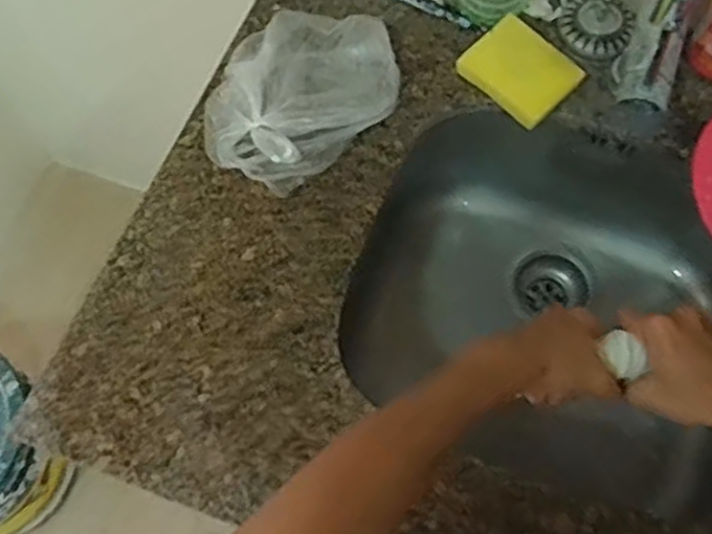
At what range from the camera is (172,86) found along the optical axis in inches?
55.58

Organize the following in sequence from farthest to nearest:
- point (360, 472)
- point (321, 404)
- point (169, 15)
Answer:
point (169, 15), point (321, 404), point (360, 472)

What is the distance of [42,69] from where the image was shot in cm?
142.7

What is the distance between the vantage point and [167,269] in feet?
2.204

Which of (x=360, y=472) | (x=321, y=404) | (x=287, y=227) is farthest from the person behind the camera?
(x=287, y=227)

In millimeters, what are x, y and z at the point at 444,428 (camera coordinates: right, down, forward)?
(56, 101, 487)

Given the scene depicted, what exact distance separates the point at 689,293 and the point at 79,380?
63.7 cm

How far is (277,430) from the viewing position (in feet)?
2.020

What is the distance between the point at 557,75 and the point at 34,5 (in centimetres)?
93.8

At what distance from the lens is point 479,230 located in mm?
909

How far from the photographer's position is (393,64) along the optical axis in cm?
72.3

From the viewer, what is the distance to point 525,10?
0.764m

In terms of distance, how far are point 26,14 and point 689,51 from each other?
105.4 cm

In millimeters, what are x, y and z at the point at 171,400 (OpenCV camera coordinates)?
(-147, 106, 629)

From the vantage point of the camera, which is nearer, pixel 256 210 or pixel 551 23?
pixel 256 210

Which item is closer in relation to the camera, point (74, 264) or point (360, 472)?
point (360, 472)

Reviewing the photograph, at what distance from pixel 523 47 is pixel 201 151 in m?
0.316

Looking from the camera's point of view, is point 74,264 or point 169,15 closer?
point 169,15

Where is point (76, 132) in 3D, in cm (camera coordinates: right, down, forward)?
(-56.6, -27.6, 157.7)

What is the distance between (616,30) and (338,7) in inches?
10.99

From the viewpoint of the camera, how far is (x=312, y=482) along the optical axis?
0.429 meters

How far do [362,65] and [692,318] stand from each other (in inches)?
14.85

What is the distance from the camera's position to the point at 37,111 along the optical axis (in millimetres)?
1555
